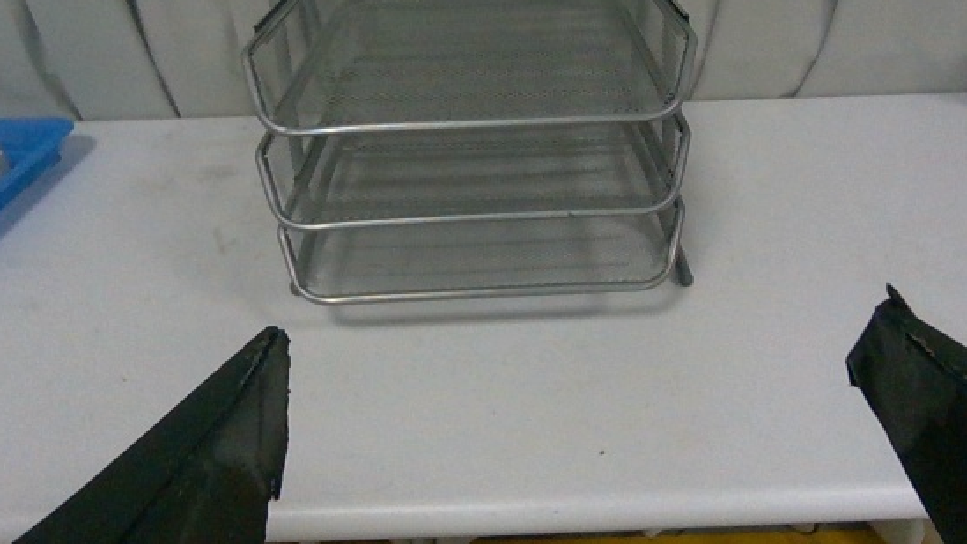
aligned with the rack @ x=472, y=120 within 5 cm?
no
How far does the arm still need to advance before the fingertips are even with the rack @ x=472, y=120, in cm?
approx. 28 cm
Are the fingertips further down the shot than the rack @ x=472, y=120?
yes
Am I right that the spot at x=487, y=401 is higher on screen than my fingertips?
no
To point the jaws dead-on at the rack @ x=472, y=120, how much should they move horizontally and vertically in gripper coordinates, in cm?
2 cm left; 10 cm down
